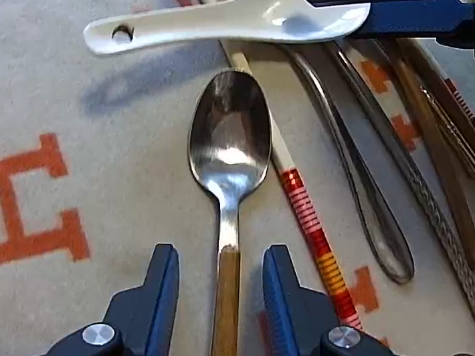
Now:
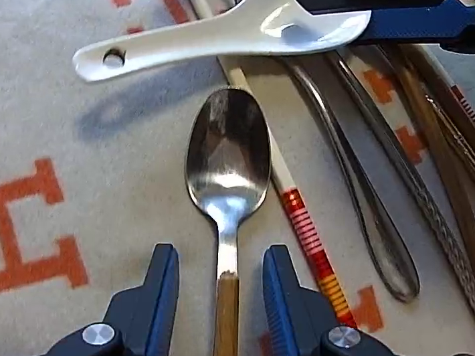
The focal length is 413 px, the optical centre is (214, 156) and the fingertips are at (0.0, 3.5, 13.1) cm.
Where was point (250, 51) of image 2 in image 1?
[252, 37]
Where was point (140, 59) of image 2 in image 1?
[147, 36]
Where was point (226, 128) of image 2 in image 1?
[229, 105]
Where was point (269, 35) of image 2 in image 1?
[271, 24]
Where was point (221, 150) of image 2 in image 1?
[223, 128]
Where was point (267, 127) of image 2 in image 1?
[268, 110]
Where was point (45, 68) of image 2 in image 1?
[52, 48]
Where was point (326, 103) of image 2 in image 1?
[326, 91]
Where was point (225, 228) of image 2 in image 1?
[226, 205]
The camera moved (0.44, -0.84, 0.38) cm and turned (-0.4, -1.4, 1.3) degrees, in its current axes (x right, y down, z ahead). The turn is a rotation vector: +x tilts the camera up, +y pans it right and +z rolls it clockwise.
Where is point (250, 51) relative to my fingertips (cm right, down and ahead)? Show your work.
Match in image 1: (252, 37)
Lens distortion: too large to triangulate
Estimated depth ~ 14.9 cm
Right of the camera = (x - centre x) * depth / focal length = (250 - 214) * 14.9 / 413 = 1.3 cm
Down from the camera = (y - centre y) * depth / focal length = (51 - 156) * 14.9 / 413 = -3.8 cm
From the fingertips = (right, down, depth) - fingertips = (1.3, -3.8, 14.9) - (0.0, 3.5, 13.1) = (1.3, -7.3, 1.8) cm
Between the fingers? no
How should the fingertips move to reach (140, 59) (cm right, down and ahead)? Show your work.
Match in image 1: (147, 36)
Lens distortion: small
With the camera's turn undone = (147, 36) rotated by (0.4, 1.4, -1.3) degrees = (154, 35)
Parallax in y = 35 - 59 = -24 px
Pixels from centre = 35 - 156 = -121 px
Depth = (focal length * move down - pixels from centre * move ahead) / parallax = (413 * (-0.84) - (-121) * 0.38) / (-24) = (-346.92 - (-45.98)) / (-24) = -300.94 / (-24) = 12.5 cm
Right of the camera = (x - centre x) * depth / focal length = (140 - 214) * 12.5 / 413 = -2.2 cm
Down from the camera = (y - centre y) * depth / focal length = (59 - 156) * 12.5 / 413 = -2.9 cm
From the fingertips = (right, down, depth) - fingertips = (-2.2, -2.9, 12.5) - (0.0, 3.5, 13.1) = (-2.2, -6.4, -0.6) cm
Between the fingers? no
